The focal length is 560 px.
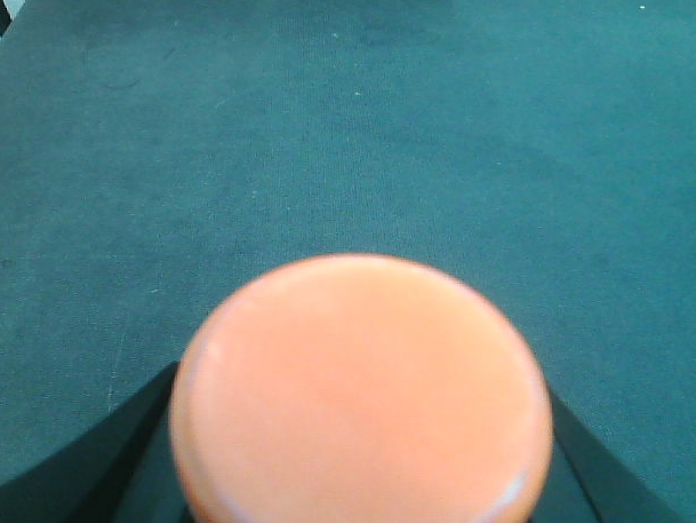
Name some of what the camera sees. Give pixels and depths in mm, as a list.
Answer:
- round orange cap (361, 388): 78 mm

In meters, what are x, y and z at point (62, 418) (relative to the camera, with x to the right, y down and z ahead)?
(-0.194, 0.106, 0.390)

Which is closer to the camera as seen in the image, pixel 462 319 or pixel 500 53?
pixel 462 319

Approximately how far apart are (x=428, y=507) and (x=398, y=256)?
0.41 meters

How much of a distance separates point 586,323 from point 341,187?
0.23 metres

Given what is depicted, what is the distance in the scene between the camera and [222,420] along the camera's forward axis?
74 mm

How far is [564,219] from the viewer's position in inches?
19.45

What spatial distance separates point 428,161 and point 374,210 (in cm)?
8.2

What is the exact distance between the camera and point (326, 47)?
2.160 ft

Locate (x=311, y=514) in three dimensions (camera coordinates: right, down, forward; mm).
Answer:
(-4, 28, 65)

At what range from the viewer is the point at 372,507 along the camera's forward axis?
0.216 ft

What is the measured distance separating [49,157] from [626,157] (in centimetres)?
55.9

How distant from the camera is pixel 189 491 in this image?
0.07 m

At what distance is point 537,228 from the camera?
19.25 inches

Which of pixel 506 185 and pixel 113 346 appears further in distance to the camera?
pixel 506 185

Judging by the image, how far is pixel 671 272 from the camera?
458 millimetres

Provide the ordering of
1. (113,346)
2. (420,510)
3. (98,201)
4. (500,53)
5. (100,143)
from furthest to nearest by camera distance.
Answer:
(500,53) → (100,143) → (98,201) → (113,346) → (420,510)

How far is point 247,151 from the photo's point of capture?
55.0cm
